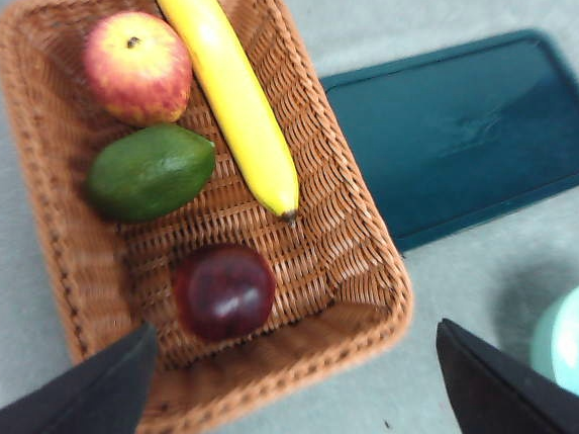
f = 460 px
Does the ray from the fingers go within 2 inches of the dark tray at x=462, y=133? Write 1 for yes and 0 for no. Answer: 0
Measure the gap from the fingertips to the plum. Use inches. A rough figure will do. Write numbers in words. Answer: Six inches
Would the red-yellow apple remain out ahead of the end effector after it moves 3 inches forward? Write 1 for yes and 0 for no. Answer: 1
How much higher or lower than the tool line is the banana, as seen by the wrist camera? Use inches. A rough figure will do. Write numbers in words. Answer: Two inches up
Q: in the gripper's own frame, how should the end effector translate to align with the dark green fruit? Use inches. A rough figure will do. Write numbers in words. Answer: Four inches to the left; zero inches up
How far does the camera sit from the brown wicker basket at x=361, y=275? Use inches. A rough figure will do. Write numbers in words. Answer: Twelve inches
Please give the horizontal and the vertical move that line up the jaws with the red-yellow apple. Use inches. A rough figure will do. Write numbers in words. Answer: Four inches to the left; two inches up
